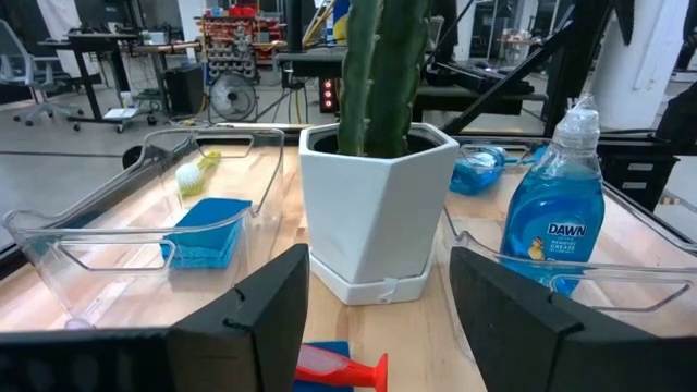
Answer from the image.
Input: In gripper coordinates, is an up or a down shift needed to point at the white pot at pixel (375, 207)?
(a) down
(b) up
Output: a
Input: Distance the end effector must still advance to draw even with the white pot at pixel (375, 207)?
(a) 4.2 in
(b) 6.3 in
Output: b
